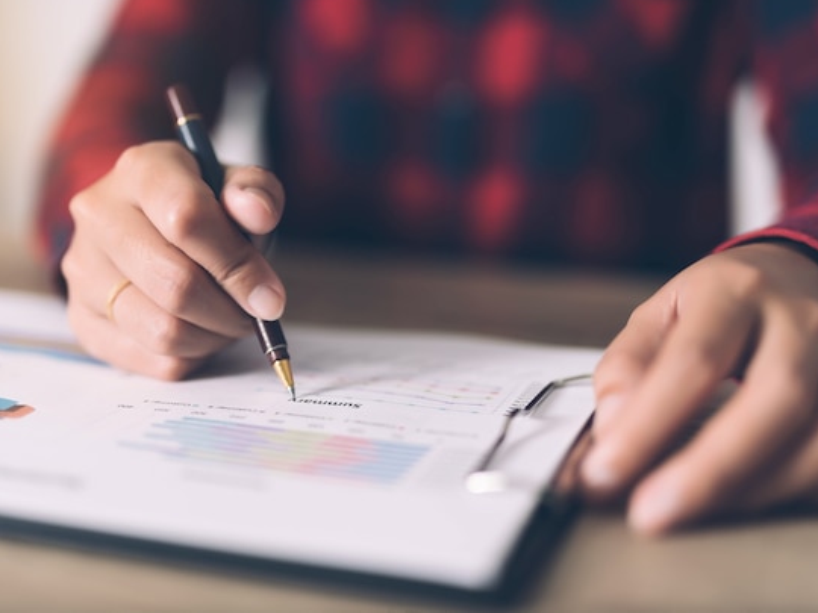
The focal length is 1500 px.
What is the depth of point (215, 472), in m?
0.495
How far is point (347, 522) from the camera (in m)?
0.463
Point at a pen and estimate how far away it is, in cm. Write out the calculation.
Position in the image: (217, 183)
Opposite edges: (174, 87), (293, 398)
Apparent size = √((293 - 174)² + (398 - 87)²) = 333 px
Real size ≈ 14.1 cm
Distance = focal length · real size / apparent size = 1500 · 14.1 / 333 = 63.5 cm
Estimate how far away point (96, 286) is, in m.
0.638
